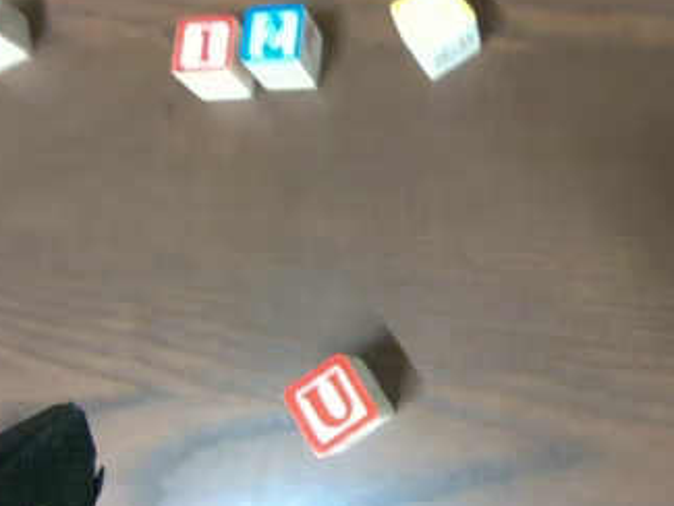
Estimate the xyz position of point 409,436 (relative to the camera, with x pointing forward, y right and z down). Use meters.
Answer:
(0.293, 0.032, 0.078)

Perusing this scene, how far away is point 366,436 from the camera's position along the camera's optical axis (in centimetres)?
29.9

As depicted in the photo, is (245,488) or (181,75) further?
(181,75)

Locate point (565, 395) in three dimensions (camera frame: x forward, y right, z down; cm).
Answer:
(27.7, 9.6, 5.9)

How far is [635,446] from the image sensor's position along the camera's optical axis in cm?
26.5

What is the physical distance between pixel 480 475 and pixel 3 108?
32.5 cm

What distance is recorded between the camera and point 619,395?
270mm

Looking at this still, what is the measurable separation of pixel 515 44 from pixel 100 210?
228 millimetres

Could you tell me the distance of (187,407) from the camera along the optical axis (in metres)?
0.326

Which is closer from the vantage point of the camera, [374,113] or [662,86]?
[662,86]

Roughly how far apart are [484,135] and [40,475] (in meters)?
0.257

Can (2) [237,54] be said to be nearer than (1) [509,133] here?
No

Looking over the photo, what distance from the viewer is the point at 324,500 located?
0.980 feet

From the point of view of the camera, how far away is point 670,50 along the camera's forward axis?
0.955 ft

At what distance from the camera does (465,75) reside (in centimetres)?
31.9

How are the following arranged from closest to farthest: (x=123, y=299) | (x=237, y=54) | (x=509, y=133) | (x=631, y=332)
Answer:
(x=631, y=332) < (x=509, y=133) < (x=237, y=54) < (x=123, y=299)

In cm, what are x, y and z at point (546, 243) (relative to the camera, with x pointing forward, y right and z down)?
(29.1, 9.3, -0.4)

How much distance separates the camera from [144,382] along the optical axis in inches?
13.22

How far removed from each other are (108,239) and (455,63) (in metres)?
0.197

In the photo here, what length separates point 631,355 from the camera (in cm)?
27.2

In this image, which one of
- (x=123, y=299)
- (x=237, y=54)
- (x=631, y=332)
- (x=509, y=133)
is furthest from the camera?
(x=123, y=299)

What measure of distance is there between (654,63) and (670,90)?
0.015 metres

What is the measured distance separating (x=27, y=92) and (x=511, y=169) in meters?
0.276
